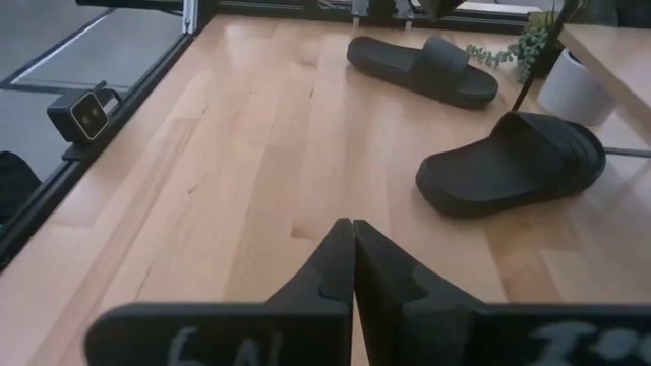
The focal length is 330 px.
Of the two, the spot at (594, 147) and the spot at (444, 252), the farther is the spot at (594, 147).
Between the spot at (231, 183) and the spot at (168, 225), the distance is 7.5 cm.
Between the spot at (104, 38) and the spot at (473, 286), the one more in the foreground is the spot at (473, 286).
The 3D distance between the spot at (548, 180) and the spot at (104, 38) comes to 309.7 cm.
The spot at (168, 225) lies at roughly 31.1 cm from the camera.
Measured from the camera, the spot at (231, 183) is 35.2 cm away.
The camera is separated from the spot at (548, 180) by 33.0 cm.
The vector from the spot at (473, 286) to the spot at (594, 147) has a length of 23.4 cm.
